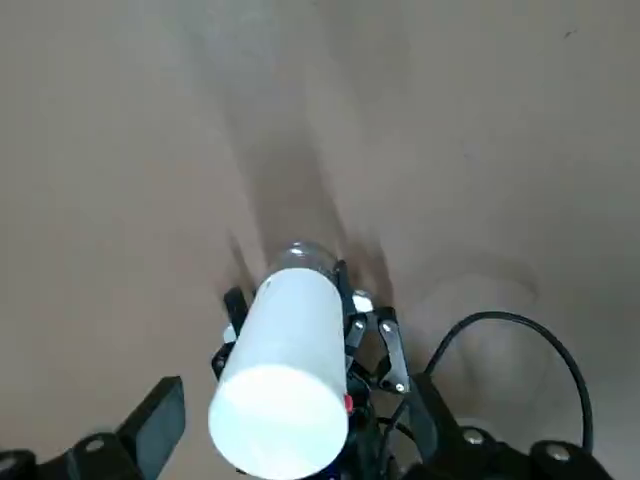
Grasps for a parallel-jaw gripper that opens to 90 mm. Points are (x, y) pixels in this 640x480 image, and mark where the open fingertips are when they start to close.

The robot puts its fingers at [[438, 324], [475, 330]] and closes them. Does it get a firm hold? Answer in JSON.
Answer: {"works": false, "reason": "slips"}

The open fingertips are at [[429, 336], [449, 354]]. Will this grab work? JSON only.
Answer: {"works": true}

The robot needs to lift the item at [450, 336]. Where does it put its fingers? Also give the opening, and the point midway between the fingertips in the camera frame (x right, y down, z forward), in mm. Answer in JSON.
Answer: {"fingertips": [[427, 337], [450, 354]], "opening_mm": 28, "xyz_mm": [103, 91, 337]}

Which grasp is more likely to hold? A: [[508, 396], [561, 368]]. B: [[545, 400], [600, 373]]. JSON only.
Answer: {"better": "B", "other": "finger_hits_object"}

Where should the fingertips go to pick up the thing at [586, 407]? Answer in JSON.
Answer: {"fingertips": [[551, 375], [583, 360]]}

